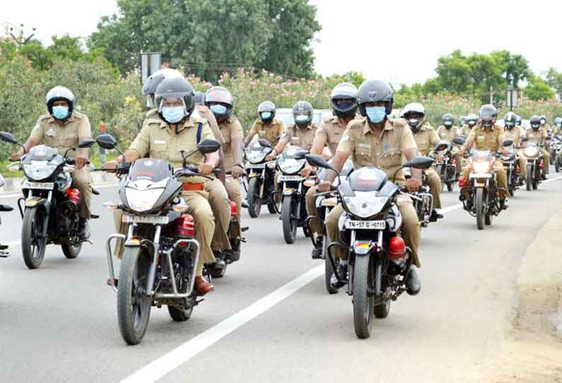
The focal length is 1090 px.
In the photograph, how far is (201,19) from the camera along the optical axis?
2379 inches

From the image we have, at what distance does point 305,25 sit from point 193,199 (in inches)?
2402

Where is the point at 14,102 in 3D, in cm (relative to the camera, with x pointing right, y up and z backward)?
(-593, 198, -2425)

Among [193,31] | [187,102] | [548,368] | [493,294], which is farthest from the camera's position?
[193,31]

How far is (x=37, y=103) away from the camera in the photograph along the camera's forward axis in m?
26.4

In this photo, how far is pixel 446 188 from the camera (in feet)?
90.9

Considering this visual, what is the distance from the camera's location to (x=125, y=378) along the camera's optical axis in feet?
21.5

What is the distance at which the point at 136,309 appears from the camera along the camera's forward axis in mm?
7551

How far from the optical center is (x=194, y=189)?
8.36 metres

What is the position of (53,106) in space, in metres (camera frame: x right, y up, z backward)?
(-2.54, 0.95, -12.17)

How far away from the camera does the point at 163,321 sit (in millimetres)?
8430

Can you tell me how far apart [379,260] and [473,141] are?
10690mm

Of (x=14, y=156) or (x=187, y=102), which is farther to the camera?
(x=14, y=156)

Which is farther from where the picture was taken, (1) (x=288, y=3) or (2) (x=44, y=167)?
(1) (x=288, y=3)

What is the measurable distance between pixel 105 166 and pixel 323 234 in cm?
315

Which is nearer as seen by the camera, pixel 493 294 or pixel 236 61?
pixel 493 294

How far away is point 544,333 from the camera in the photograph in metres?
8.36

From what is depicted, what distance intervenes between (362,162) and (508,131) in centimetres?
1620

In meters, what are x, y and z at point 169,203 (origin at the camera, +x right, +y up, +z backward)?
(-0.78, -0.09, -7.62)

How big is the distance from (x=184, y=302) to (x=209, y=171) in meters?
1.01

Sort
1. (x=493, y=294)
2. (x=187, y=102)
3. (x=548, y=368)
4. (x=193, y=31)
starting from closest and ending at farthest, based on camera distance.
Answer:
(x=548, y=368) < (x=187, y=102) < (x=493, y=294) < (x=193, y=31)

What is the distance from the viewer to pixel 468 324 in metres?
8.60

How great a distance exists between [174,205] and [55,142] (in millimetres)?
5001
